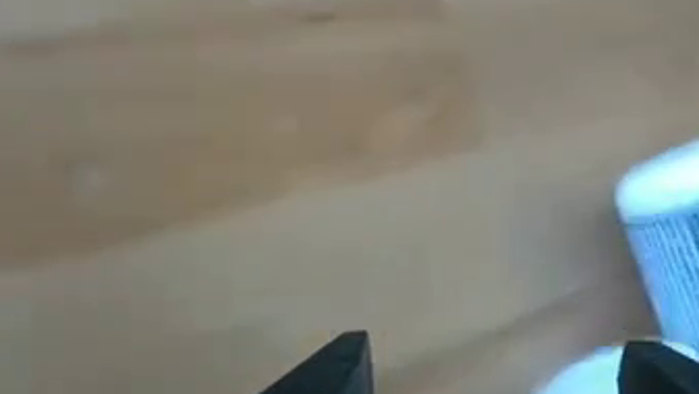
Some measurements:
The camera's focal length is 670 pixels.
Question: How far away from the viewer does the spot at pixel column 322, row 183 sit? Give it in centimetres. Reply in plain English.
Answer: Close to 16.3 centimetres.

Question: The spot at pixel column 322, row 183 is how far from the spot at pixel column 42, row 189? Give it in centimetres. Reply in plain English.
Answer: Just about 5.8 centimetres.

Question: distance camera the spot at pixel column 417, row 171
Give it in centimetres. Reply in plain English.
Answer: I'd estimate 17.1 centimetres.

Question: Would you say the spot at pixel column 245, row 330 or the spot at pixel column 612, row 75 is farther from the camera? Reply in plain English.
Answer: The spot at pixel column 612, row 75 is further away.

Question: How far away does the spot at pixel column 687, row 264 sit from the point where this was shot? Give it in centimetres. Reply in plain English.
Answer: Estimated at 14.9 centimetres.

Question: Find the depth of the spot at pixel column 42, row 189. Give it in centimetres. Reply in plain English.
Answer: 14.4 centimetres, roughly.

